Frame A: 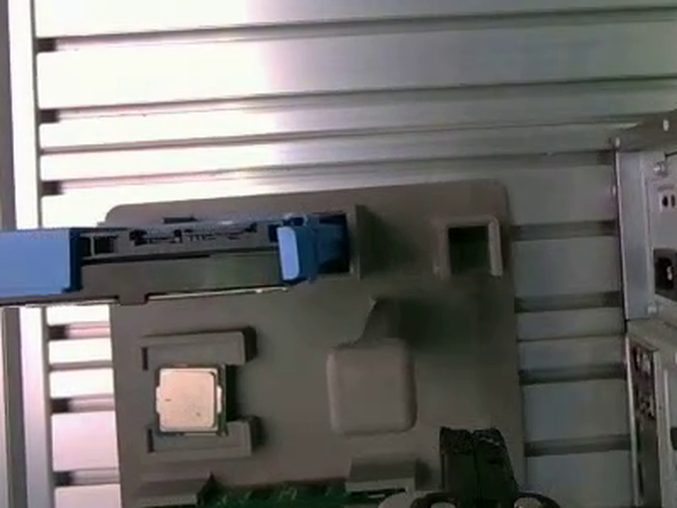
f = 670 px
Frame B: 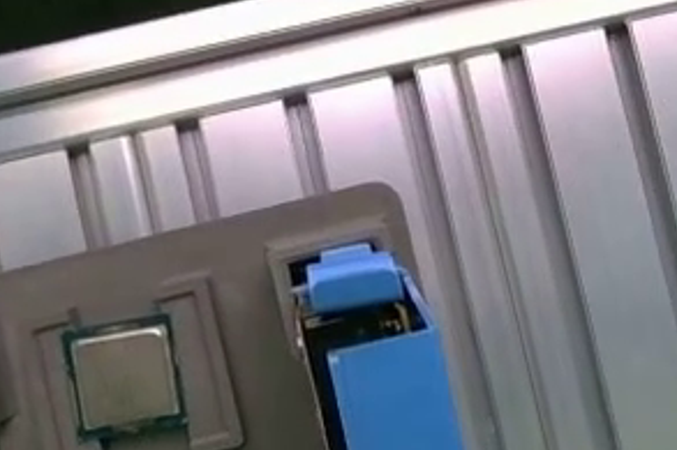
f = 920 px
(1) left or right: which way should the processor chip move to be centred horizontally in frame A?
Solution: right
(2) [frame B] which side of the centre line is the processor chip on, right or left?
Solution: left
